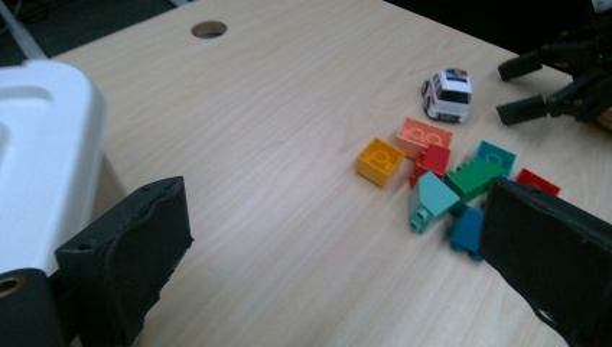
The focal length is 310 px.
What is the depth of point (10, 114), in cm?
14.5
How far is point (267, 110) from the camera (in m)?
0.34
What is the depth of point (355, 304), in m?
0.22
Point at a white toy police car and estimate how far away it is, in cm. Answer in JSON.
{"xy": [446, 88], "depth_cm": 31.1}
